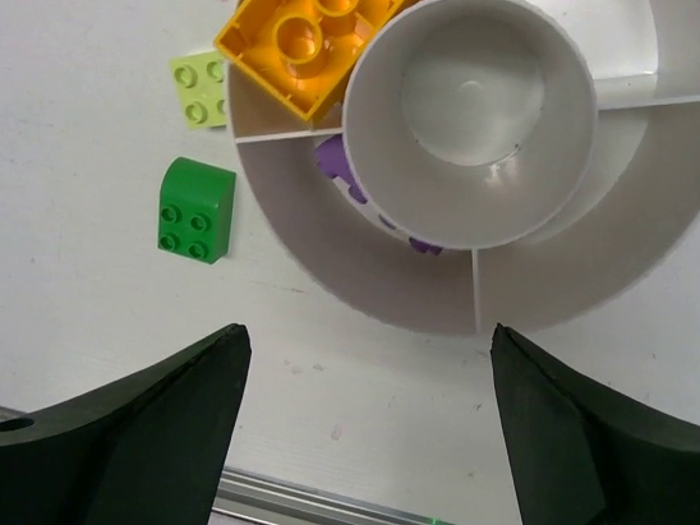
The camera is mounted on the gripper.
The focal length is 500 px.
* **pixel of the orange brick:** (321, 19)
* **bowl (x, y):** (698, 173)
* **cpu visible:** no
